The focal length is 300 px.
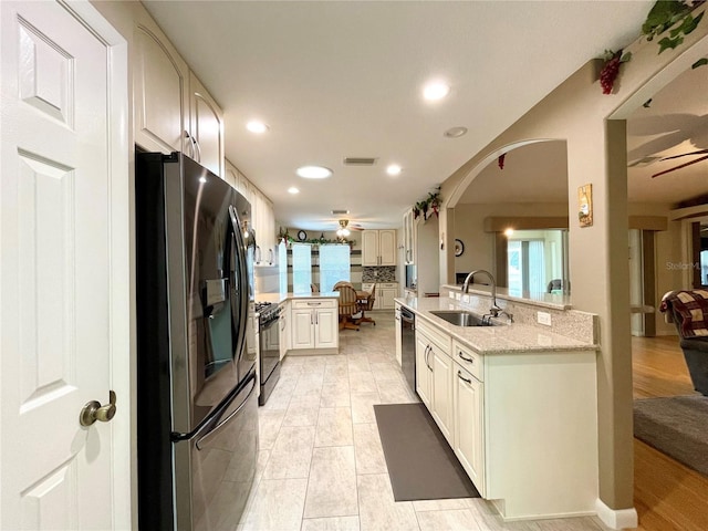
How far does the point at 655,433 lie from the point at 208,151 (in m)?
3.88

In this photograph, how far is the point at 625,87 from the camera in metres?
1.44

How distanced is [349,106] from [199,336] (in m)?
1.71

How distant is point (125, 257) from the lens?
1.04 m

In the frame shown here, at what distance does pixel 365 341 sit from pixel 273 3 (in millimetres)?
4846

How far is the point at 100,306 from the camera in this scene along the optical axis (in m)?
0.97

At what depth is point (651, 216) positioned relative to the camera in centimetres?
555

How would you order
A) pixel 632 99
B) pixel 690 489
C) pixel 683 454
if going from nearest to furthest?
pixel 632 99 < pixel 690 489 < pixel 683 454

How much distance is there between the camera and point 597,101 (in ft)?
5.13

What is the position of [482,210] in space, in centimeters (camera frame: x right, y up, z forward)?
(239, 101, 552)

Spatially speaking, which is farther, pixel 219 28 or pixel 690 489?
pixel 690 489

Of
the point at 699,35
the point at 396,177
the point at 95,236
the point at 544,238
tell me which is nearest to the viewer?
the point at 95,236

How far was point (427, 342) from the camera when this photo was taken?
2.51 m

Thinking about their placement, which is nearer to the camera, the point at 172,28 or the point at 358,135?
the point at 172,28

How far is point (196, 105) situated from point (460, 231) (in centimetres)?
478

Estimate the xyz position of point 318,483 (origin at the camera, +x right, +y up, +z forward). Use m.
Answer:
(-0.22, -1.33, 1.82)

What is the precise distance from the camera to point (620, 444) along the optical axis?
1510 millimetres

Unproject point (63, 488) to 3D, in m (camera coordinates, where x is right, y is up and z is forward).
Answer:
(-0.80, -0.62, 0.82)

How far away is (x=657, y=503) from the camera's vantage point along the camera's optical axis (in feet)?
5.38

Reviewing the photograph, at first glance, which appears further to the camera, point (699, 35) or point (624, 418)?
point (624, 418)

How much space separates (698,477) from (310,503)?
2.39 m

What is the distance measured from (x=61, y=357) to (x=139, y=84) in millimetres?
1039

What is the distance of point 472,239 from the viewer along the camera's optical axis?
549 centimetres
